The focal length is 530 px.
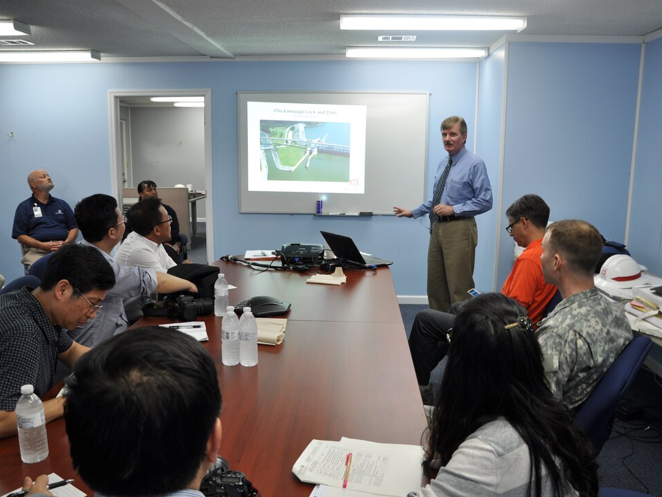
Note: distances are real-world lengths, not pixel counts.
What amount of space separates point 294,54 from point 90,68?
2.22m

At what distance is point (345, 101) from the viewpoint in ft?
17.9

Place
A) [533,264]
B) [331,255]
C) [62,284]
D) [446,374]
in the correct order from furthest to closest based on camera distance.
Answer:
[331,255]
[533,264]
[62,284]
[446,374]

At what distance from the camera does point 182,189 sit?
26.7 ft

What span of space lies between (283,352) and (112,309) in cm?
91

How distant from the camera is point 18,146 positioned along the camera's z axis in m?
5.87

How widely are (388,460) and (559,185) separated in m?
3.70

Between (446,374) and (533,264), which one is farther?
(533,264)

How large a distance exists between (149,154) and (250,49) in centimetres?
680

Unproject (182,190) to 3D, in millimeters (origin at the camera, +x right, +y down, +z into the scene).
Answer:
(-2278, -884, 8145)

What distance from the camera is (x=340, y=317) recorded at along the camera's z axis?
2582 millimetres

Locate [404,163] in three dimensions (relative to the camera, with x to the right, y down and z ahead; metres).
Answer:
(0.77, -0.87, 5.48)

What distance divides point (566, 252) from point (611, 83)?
2.97 meters

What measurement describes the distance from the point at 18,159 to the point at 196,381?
6157 mm

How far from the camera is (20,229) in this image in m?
5.20

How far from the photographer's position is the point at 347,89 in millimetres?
5459

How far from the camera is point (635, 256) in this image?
4206mm

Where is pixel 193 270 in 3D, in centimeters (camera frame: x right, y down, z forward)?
(-69, 11, 269)

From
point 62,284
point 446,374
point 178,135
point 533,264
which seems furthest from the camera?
point 178,135

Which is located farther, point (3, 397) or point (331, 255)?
point (331, 255)

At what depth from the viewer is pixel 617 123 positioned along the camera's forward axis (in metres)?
4.33

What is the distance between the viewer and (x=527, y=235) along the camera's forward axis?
3018 mm

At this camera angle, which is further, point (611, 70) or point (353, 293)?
point (611, 70)
